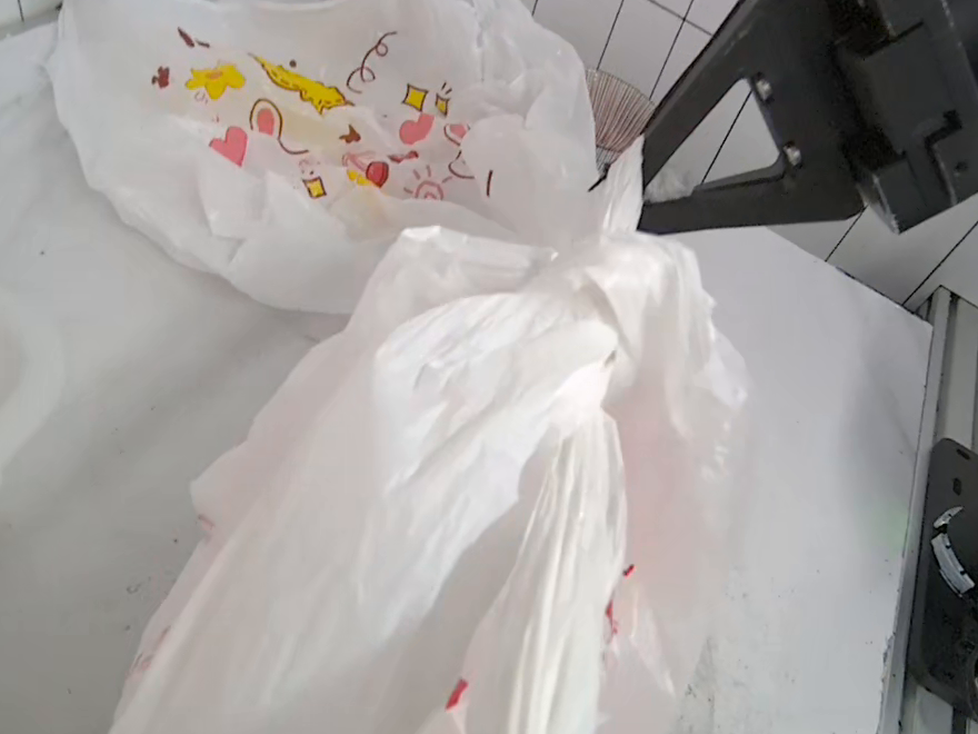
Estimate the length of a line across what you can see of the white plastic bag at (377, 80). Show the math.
True span ≈ 31.9 cm
Endpoints: (107, 195), (531, 16)
Span in the image = √((531 - 107)² + (195 - 16)²) = 460 px
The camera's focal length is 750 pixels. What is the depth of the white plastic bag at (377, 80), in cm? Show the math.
Depth = focal length × true span / span in the image = 750 × 31.9 / 460 = 52.0 cm
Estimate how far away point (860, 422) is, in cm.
54.0
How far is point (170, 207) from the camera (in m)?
0.439
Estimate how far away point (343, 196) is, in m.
0.484
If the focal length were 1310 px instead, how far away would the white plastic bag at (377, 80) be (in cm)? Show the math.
Depth = focal length × true span / span in the image = 1310 × 31.9 / 460 = 90.8 cm
